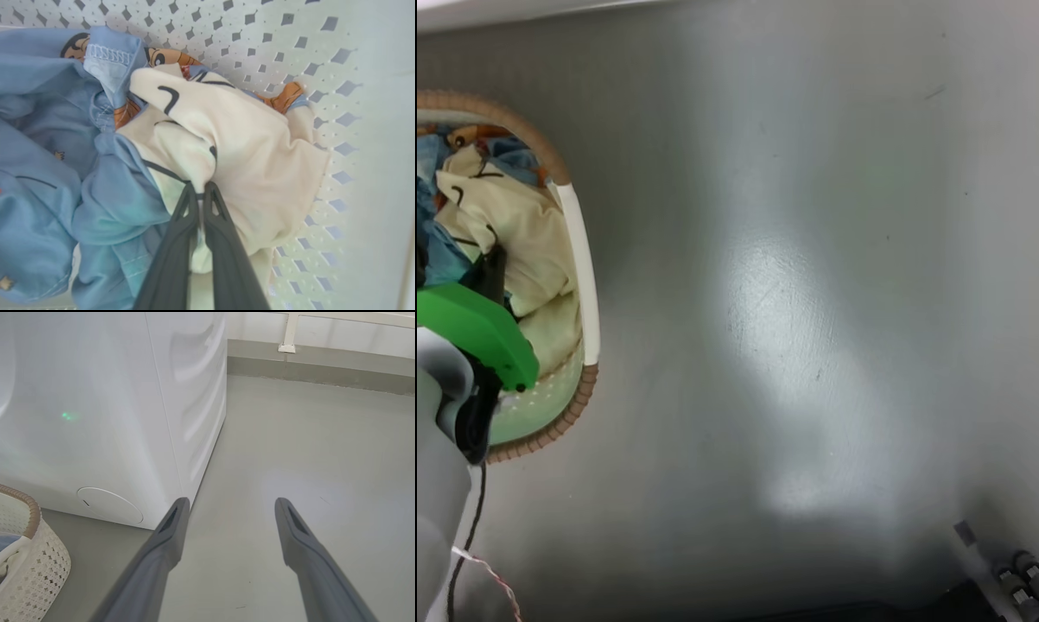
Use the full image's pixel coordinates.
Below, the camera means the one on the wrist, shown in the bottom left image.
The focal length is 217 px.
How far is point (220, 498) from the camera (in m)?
0.444
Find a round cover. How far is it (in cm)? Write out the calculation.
Position in the image: (110, 505)
Edges: (77, 495), (142, 517)
Span in the image = sqrt((142 - 77)^2 + (517 - 495)^2) = 69 px
True span: about 10.6 cm
Distance = focal length * true span / span in the image = 217 * 10.6 / 69 = 33.3 cm
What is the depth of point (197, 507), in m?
0.428
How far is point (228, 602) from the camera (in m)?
0.311
